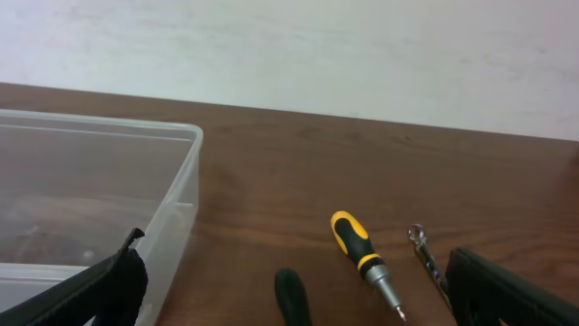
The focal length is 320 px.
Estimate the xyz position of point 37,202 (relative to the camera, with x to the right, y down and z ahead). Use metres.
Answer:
(-0.273, 0.043, 0.341)

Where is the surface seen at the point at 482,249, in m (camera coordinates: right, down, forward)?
(0.212, 0.095, 0.343)

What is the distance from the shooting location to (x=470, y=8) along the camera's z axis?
1.644 ft

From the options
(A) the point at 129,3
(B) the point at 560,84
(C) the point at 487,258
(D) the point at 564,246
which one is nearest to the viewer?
(C) the point at 487,258

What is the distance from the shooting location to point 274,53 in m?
0.54

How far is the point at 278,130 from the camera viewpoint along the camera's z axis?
0.54 m

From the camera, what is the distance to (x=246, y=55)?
54.4cm

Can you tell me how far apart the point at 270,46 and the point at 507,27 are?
15.66 inches

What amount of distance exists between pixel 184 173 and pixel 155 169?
9.0 cm

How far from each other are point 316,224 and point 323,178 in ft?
0.30

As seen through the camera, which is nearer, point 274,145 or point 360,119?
point 274,145

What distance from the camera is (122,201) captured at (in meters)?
0.35

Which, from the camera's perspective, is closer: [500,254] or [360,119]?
[500,254]

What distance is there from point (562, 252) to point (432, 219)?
0.14 meters

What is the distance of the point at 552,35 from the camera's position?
0.52m

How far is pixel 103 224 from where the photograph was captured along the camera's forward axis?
1.065ft

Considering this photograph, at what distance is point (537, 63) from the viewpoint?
543 mm

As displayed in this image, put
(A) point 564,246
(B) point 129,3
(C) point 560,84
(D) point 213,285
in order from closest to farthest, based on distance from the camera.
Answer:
(D) point 213,285
(A) point 564,246
(B) point 129,3
(C) point 560,84

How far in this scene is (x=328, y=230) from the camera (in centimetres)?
35.1

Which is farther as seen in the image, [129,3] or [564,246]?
[129,3]

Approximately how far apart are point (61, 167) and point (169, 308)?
19.1cm

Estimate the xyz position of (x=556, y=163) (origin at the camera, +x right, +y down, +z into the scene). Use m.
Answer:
(0.458, 0.000, 0.531)

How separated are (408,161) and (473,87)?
21.7cm
